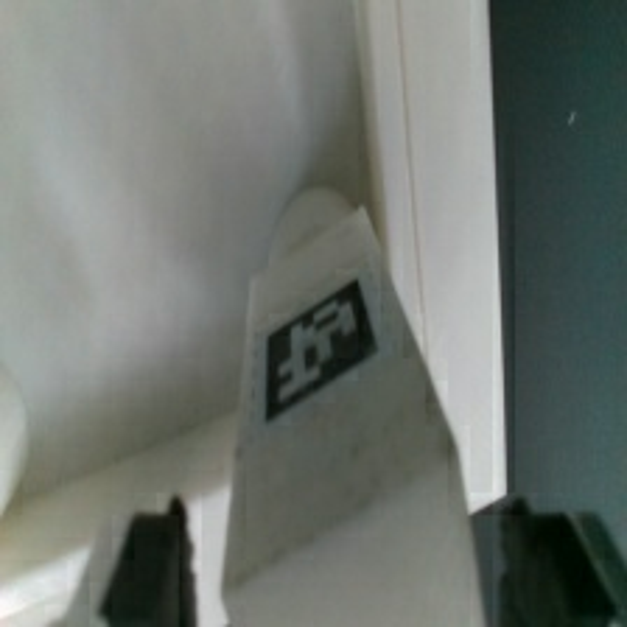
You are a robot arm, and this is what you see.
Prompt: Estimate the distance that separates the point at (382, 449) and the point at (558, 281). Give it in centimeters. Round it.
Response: about 12 centimeters

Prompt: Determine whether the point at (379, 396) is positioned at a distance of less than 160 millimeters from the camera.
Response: yep

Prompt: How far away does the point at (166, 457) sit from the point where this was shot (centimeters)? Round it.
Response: about 14 centimeters

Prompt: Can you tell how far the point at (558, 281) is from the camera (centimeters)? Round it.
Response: about 15 centimeters

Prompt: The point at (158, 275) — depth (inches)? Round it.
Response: about 5 inches

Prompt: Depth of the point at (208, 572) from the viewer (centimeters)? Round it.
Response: about 13 centimeters

